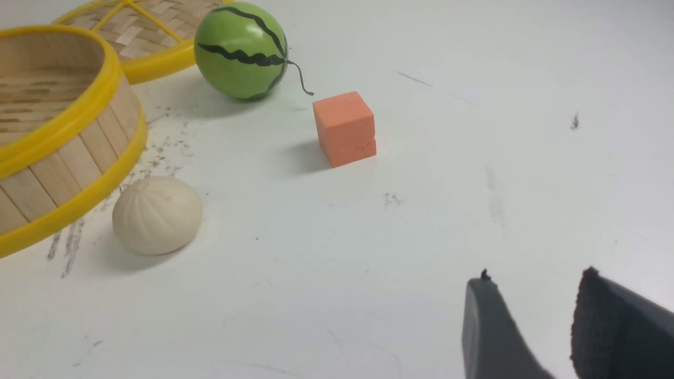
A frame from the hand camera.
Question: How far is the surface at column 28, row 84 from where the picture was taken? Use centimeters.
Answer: 42.0 centimeters.

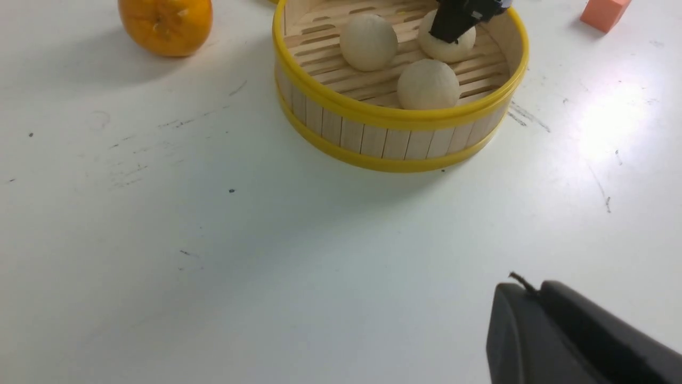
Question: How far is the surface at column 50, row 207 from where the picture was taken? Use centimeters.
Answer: 36.8 centimeters.

